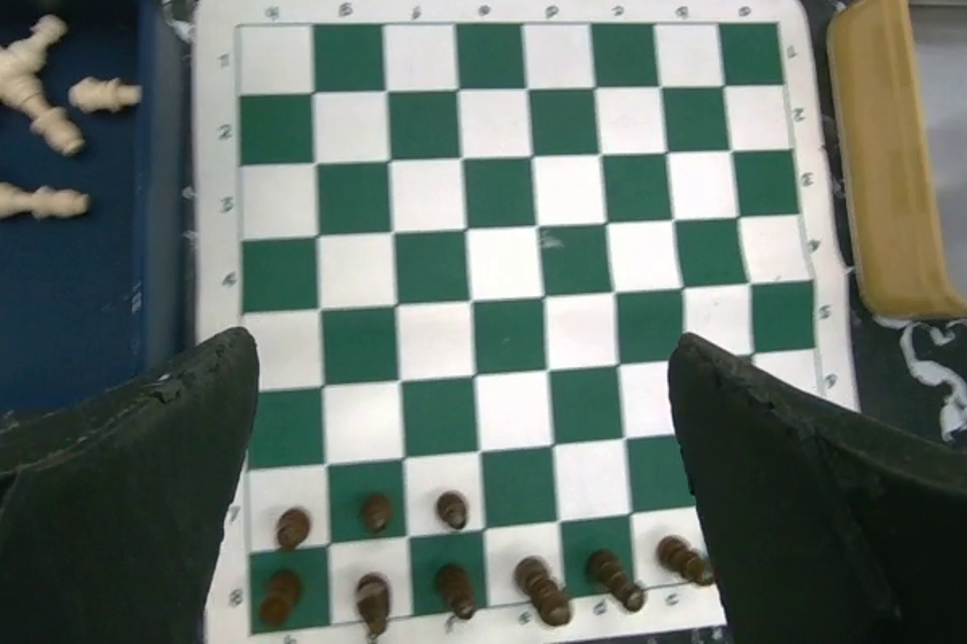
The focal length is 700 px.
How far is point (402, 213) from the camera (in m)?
0.350
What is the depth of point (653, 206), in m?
0.368
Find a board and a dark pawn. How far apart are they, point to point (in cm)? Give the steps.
Board: at (516, 184), depth ~ 36.0 cm
Dark pawn: at (606, 572), depth ~ 32.7 cm
Difference across the image ~ 19.1 cm
Depth difference = 36.0 - 32.7 = 3.3 cm
Straight-line distance = sqrt(difference across the image**2 + depth difference**2) = sqrt(19.1**2 + 3.3**2) = 19.4 cm
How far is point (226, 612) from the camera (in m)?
0.316
